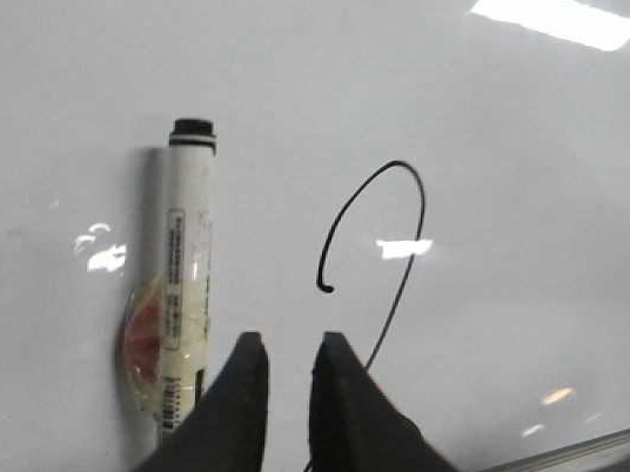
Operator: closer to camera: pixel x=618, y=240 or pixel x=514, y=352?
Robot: pixel x=514, y=352
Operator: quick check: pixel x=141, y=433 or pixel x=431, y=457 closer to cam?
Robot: pixel x=431, y=457
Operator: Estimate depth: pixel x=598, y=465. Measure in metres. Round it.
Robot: 0.37
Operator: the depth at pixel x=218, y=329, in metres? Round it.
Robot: 0.21
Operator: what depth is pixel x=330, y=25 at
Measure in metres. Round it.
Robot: 0.22
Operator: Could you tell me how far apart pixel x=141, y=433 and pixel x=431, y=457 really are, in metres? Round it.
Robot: 0.15
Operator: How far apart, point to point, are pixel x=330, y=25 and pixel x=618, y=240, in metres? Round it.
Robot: 0.25
